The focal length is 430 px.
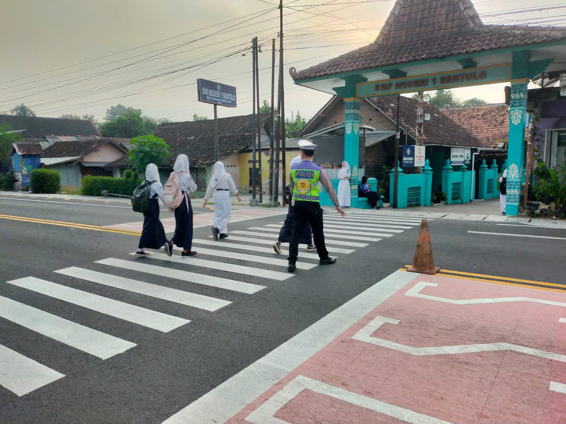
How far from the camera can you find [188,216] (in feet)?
27.2

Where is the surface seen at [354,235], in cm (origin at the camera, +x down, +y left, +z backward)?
(57, -173, -1049)

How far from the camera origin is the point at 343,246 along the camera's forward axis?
9.11 metres

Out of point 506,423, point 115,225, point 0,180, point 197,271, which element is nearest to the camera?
point 506,423

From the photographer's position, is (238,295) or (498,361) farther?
(238,295)

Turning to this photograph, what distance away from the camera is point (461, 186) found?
21859 mm

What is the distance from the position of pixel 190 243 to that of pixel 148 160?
21.4 m

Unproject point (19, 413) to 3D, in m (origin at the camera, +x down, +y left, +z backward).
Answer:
(1.48, 1.94, -3.18)

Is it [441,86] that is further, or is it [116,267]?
[441,86]

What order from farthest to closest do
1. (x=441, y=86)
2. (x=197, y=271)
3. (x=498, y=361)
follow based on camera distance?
1. (x=441, y=86)
2. (x=197, y=271)
3. (x=498, y=361)

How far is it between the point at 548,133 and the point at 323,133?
1070 cm

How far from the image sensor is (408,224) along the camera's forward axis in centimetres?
1248

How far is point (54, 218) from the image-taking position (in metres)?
14.6

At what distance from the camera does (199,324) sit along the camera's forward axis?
4836 mm

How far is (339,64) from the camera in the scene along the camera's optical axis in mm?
16734

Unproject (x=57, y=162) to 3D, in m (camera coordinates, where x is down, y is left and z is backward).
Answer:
(-4.32, 19.61, -37.56)

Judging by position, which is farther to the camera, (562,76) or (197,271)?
(562,76)

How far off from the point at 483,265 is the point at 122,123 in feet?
205

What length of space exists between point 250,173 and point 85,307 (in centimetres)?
2558

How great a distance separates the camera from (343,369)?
3729 millimetres

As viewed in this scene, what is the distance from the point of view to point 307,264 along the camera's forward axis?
24.7 ft

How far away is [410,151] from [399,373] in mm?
15784

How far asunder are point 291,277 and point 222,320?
6.44 feet
